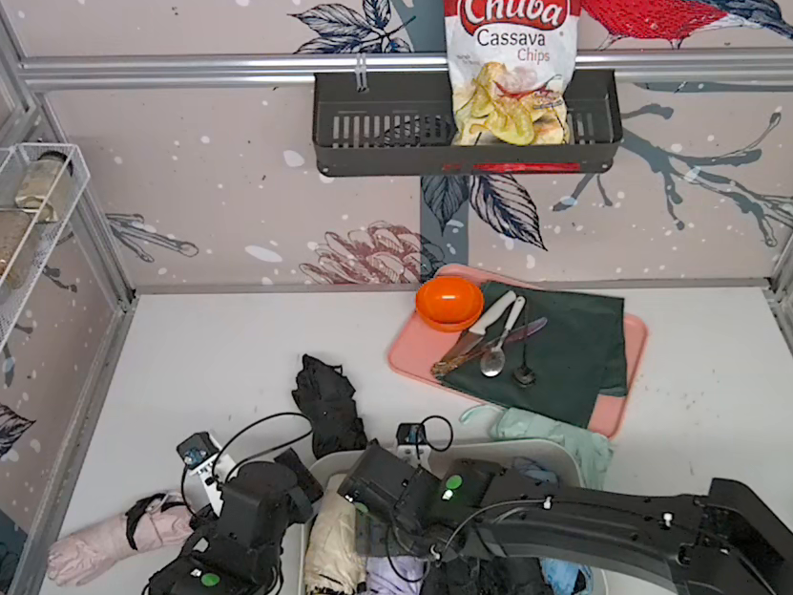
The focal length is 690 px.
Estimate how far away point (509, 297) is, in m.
1.189
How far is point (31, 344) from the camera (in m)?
1.006
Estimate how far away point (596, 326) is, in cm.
115.8
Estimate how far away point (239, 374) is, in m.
1.111
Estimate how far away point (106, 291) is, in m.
1.239
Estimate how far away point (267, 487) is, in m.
0.643
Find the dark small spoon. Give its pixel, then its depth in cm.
(526, 377), 108.0 cm
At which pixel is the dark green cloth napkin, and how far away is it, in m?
(553, 353), 1.119 m
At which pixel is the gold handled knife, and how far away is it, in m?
(469, 340), 1.156 m
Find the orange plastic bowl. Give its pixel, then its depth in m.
(446, 303), 1.166 m
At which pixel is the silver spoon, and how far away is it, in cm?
(493, 361), 112.1 cm
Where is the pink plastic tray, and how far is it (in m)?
(480, 280), 1.229 m
